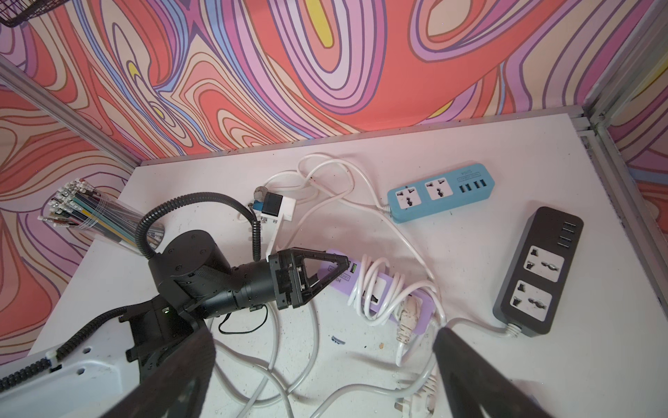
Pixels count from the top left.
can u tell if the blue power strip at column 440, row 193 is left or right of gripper right
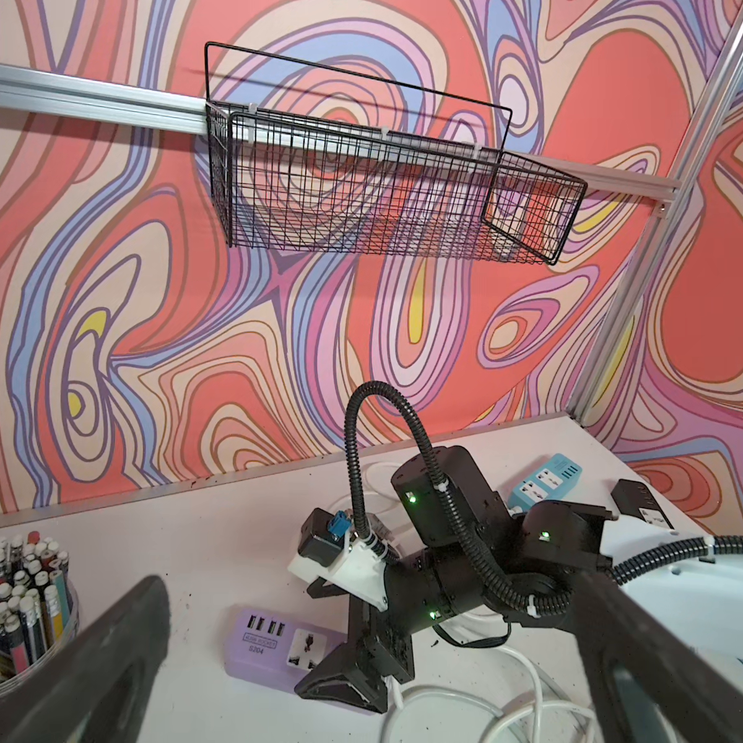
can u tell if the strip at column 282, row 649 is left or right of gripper left
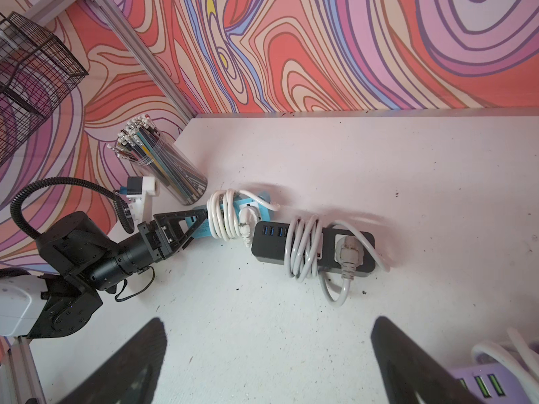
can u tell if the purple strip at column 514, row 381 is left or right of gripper right
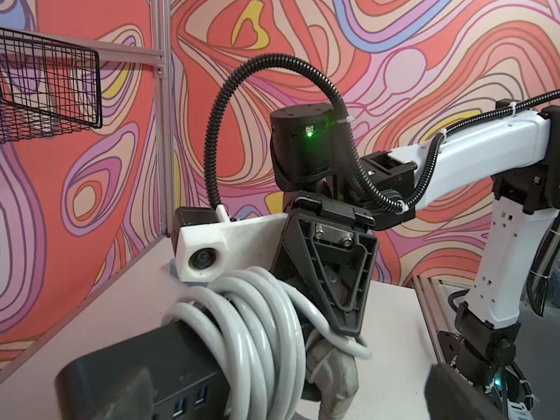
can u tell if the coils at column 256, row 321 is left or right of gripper left
